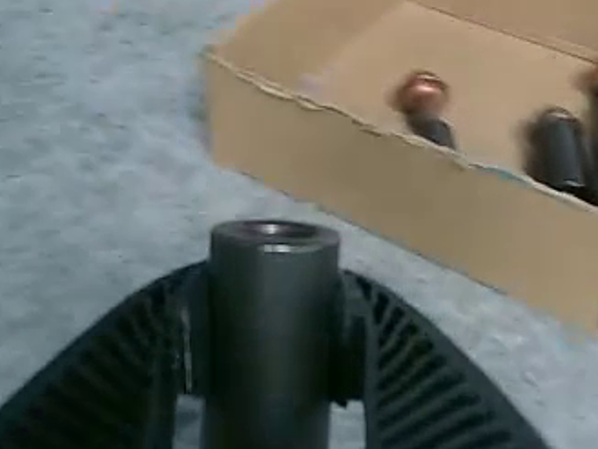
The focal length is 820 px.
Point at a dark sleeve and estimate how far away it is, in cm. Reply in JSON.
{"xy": [267, 342], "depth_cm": 11.5}
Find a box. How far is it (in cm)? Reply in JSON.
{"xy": [312, 139], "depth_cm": 27.5}
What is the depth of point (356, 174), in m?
0.272
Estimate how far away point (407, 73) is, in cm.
35.9
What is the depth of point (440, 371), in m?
0.103
